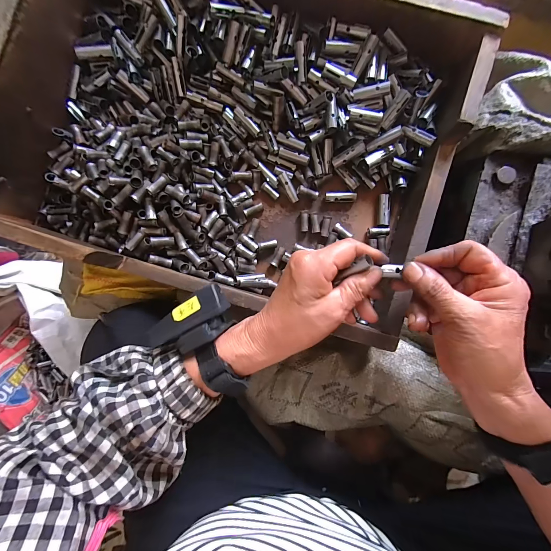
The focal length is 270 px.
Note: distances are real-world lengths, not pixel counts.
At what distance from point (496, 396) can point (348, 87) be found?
0.316 meters

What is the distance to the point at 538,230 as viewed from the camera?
0.855 ft

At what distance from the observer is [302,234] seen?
338 millimetres

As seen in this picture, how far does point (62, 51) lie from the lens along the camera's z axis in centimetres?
30.5

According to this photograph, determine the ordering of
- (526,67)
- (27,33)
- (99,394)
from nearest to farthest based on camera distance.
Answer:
1. (99,394)
2. (27,33)
3. (526,67)

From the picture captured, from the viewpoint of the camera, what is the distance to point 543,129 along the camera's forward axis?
10.76 inches

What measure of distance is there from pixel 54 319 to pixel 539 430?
0.665m

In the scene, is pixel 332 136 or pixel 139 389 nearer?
pixel 139 389

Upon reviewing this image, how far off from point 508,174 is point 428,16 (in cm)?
17.6

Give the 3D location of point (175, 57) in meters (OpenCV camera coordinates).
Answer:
(-0.110, -0.241, 0.301)

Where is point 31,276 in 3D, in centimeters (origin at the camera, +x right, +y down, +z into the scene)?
(-47.7, 0.2, 53.5)

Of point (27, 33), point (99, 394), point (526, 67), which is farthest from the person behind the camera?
point (526, 67)

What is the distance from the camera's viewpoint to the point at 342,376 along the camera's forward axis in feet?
1.080

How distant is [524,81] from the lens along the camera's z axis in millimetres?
288

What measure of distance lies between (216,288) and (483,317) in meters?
0.206

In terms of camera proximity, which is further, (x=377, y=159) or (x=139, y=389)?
(x=377, y=159)

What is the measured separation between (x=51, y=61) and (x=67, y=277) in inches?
10.08

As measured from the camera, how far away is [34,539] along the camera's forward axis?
0.175m

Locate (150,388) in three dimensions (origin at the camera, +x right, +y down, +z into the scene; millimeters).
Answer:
(-105, 95, 229)

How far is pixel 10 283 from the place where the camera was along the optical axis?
0.511m

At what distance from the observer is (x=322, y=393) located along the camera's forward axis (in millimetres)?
334

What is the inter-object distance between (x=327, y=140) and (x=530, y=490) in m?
0.371
